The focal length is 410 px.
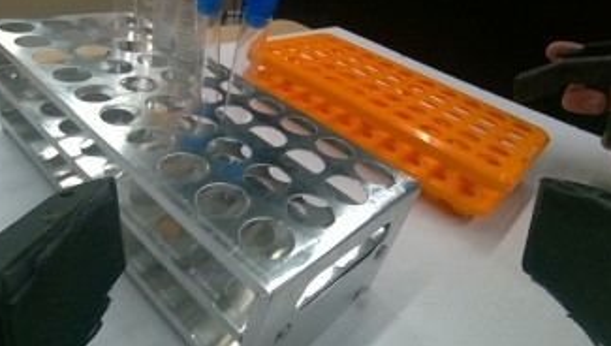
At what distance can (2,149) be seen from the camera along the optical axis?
249 mm

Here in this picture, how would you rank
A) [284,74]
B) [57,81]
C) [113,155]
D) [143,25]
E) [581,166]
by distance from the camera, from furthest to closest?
[581,166] → [284,74] → [143,25] → [57,81] → [113,155]

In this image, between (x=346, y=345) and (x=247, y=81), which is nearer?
(x=346, y=345)

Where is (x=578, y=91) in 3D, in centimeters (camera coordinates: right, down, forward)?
(22.9, -6.9, 35.9)

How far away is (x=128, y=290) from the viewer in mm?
190

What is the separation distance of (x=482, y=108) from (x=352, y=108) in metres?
0.124

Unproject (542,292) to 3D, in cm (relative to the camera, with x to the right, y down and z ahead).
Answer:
(14.7, 7.4, 26.0)

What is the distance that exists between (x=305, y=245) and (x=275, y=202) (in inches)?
0.90

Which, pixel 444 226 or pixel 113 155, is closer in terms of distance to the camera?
pixel 113 155

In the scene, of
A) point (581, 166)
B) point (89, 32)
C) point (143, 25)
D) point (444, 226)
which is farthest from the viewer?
point (581, 166)

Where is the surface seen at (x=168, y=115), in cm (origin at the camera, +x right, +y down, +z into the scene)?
(-6.3, -2.6, 18.5)

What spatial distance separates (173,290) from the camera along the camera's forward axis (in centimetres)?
17.5

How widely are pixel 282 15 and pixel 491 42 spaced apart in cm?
74.6

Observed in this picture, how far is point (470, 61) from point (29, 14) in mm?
1393

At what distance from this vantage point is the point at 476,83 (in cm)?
113.5

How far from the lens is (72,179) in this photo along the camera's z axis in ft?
0.718

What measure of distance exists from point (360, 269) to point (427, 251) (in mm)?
97

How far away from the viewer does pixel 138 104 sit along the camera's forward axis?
187 millimetres

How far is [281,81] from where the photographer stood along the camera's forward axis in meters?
0.370

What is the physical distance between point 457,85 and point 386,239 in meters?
0.423

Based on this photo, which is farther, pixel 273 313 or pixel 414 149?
pixel 414 149

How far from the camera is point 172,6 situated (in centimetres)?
23.7

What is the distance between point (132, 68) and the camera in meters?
0.217
